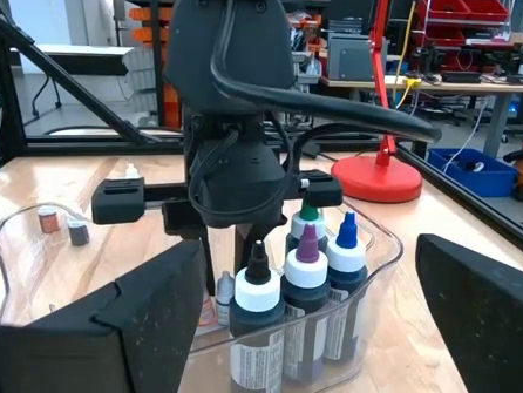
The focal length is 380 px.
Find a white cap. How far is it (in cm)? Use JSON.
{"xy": [257, 297], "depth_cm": 22.1}
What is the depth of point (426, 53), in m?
2.991
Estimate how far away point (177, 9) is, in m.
0.178
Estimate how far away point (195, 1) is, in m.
0.178
